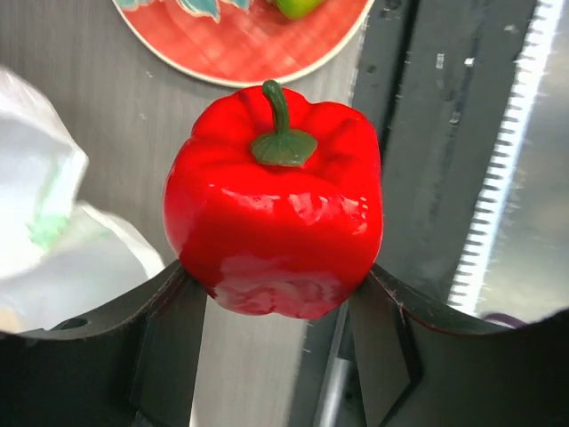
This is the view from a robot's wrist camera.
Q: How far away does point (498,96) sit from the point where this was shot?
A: 31.8 centimeters
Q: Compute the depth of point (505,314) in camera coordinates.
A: 36.4 centimeters
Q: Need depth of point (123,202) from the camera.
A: 30.8 centimeters
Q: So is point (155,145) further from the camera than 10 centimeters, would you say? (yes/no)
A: yes
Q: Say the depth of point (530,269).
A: 35.6 centimeters
